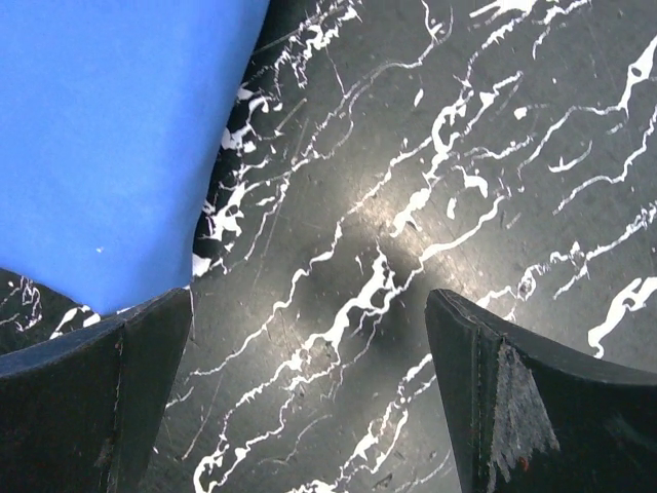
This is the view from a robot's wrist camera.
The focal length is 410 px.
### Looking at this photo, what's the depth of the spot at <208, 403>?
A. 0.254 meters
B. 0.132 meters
A

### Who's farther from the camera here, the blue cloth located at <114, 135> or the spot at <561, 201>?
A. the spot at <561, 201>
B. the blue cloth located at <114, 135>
A

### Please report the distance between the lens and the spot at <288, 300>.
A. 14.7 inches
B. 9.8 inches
B

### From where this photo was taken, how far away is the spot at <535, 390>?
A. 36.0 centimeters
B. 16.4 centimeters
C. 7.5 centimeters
C

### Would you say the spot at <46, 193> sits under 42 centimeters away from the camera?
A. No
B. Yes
B

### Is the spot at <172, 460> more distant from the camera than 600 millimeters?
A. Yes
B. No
B

